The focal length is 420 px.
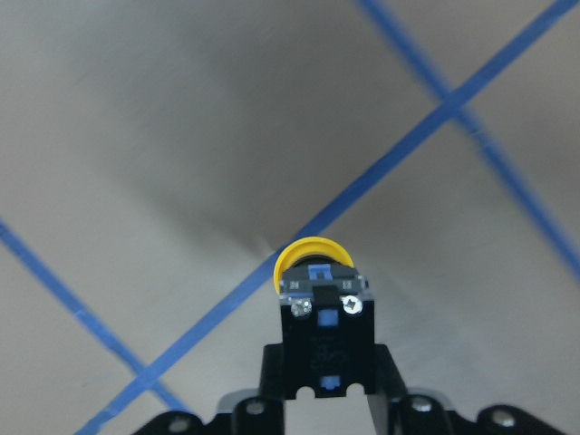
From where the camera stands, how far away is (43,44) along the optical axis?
0.773ft

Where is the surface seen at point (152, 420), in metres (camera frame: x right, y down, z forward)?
(-0.036, 0.051, 0.106)

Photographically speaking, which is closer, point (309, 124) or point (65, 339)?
point (309, 124)

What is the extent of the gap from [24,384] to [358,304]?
9.72 inches

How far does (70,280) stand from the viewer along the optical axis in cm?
25.9

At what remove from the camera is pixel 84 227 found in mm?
254

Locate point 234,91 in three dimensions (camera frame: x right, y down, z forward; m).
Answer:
(-0.036, -0.071, 0.242)

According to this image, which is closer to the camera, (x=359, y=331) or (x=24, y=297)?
(x=359, y=331)

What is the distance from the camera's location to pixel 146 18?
234mm

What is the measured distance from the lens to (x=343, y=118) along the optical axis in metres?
0.245

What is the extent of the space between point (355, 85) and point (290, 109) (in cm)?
3.9

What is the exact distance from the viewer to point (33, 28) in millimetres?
234

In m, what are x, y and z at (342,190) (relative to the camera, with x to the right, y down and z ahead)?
(0.027, -0.016, 0.253)

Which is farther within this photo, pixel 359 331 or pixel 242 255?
pixel 242 255

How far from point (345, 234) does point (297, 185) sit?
42mm

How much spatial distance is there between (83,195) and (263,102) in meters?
0.119

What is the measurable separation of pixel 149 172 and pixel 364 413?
8.09 inches

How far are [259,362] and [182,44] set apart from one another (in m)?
0.196

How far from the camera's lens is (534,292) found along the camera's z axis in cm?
26.5

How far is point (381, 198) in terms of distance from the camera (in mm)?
254

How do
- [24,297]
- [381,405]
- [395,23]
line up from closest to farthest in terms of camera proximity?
[381,405] → [395,23] → [24,297]

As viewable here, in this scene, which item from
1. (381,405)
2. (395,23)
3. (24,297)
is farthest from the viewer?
(24,297)

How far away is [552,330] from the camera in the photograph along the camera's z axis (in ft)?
0.884
